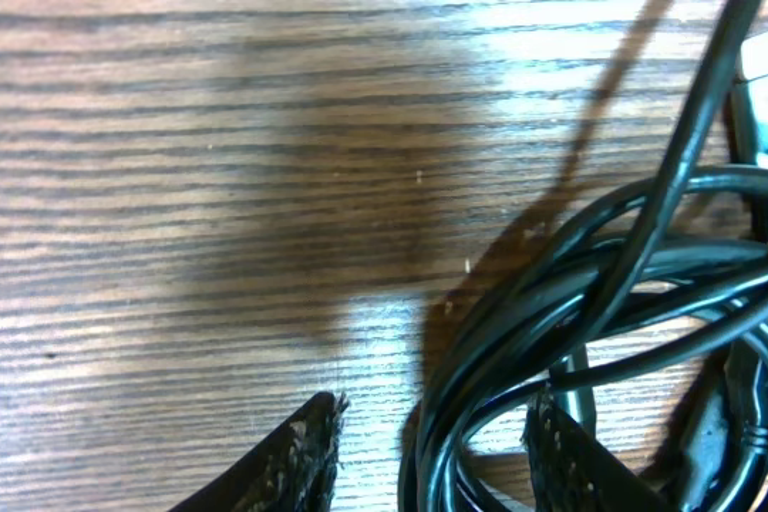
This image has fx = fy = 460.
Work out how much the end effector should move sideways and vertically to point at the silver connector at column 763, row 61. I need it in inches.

right: 2.7 / up: 2.6

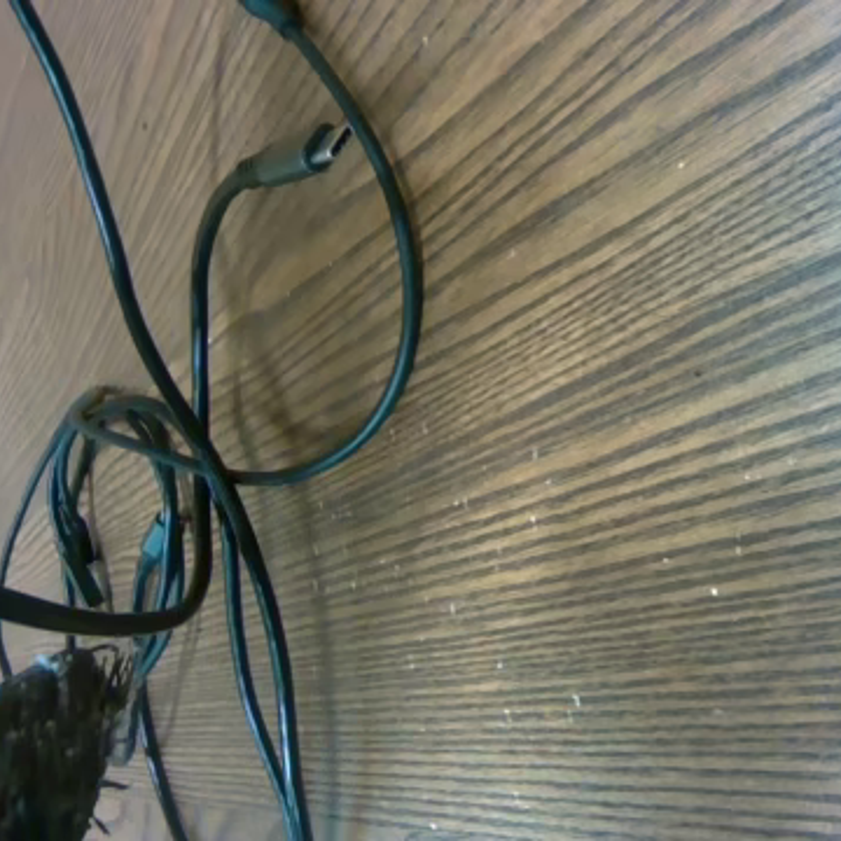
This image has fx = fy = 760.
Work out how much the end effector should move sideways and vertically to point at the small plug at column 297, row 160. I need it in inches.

left: 2.2 / up: 1.9

